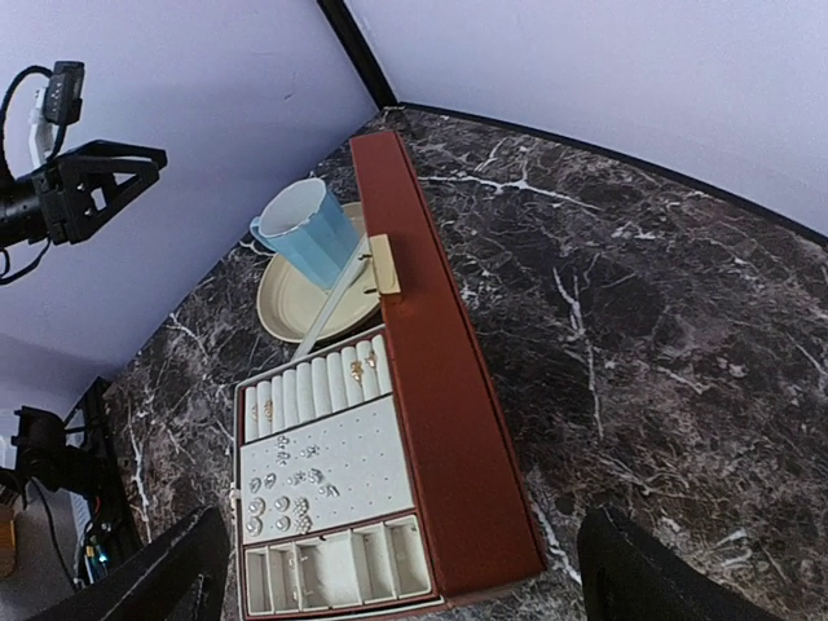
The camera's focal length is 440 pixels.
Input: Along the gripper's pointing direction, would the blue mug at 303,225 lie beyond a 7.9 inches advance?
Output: Yep.
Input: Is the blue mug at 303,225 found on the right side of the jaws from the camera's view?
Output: Nope.
